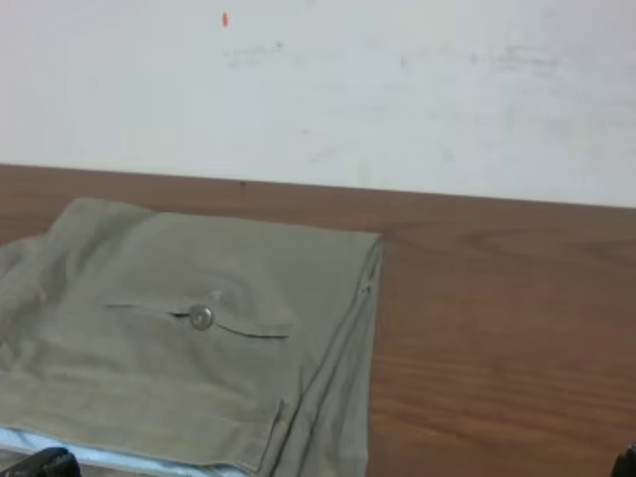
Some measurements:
Prompt: As the camera sees it, are both 'the gripper isn't left of the button at (201,317)' and 'the button at (201,317) isn't right of the gripper' true?
Response: yes

Prompt: In standard image coordinates, is the x value of the button at (201,317) less than half the image width?
Response: yes

Prompt: The khaki trousers at (164,354) should sit in the middle of the final image. Trimming is not allowed, only adding canvas: which side, left or right?
Response: left

